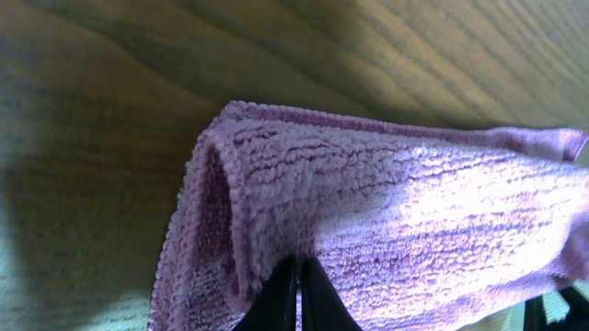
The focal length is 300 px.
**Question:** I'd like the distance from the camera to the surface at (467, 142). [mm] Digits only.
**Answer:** 151

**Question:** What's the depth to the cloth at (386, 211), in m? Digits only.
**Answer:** 0.116

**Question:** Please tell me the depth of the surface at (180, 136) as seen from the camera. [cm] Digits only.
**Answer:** 8.1

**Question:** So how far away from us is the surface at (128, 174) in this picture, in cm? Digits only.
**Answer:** 7.6

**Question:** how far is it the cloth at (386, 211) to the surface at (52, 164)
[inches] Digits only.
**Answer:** 4.1

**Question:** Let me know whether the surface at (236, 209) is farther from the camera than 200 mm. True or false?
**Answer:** false

